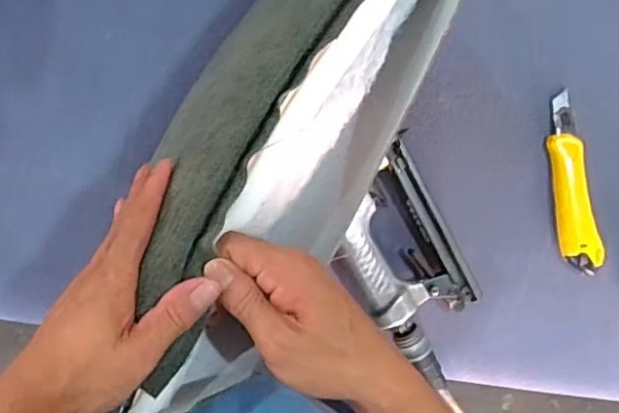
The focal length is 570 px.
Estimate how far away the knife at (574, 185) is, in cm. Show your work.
Edge pixels: (554, 96), (591, 275)
Physical size parallel to the image plane ≈ 17.7 cm
Size in pixels = √((591 - 554)² + (275 - 96)²) = 183 px
Distance from the camera = focal length · physical size / size in pixels = 570 · 17.7 / 183 = 55.1 cm
